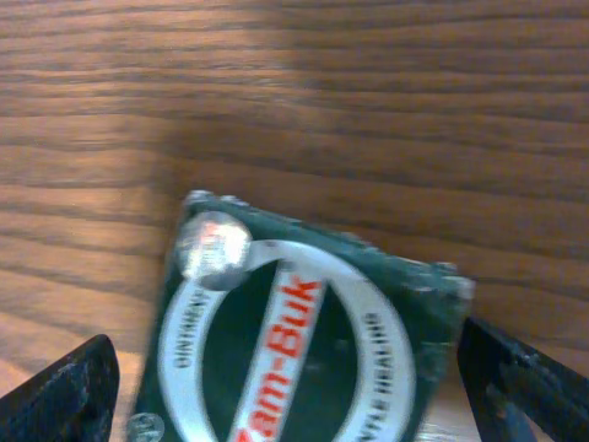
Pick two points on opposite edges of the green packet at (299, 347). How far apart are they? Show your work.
Actual size ≈ 6.1 cm
Edge pixels: (159, 313), (438, 381)
Size in pixels = √((438 − 159)² + (381 − 313)²) = 287 px
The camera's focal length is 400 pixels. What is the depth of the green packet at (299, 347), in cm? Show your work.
Depth = focal length × actual size ÷ size in pixels = 400 × 6.1 ÷ 287 = 8.5 cm
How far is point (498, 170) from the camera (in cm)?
9.7
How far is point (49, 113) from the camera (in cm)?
13.0
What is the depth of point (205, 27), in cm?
11.7
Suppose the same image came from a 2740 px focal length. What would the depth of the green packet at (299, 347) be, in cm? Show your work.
Depth = focal length × actual size ÷ size in pixels = 2740 × 6.1 ÷ 287 = 58.2 cm
